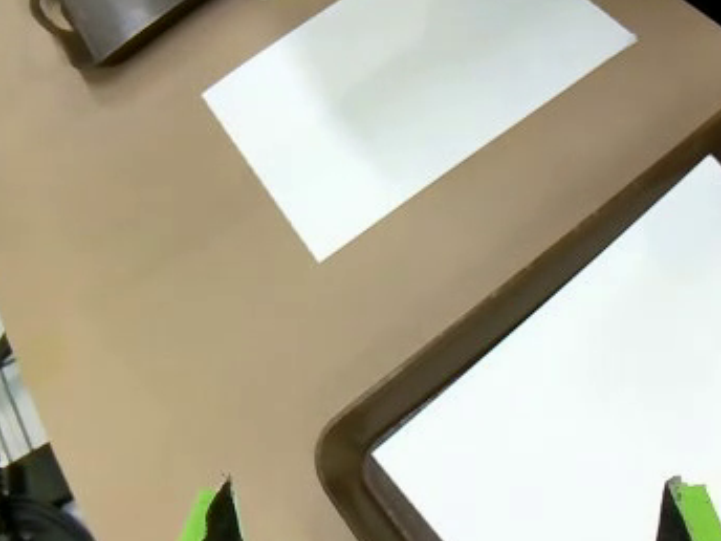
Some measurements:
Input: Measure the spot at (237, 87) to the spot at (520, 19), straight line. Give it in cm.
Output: Taking depth into account, the spot at (237, 87) and the spot at (520, 19) are 23.7 cm apart.
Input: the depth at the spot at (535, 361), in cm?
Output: Looking through the camera, the spot at (535, 361) is about 43.8 cm away.
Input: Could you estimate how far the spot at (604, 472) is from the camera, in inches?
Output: The spot at (604, 472) is at a depth of 15.7 in.
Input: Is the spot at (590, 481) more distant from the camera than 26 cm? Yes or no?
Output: yes
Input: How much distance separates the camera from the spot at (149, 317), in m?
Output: From the lens, the spot at (149, 317) is about 0.552 m away.
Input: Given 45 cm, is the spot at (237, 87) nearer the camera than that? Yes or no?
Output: no
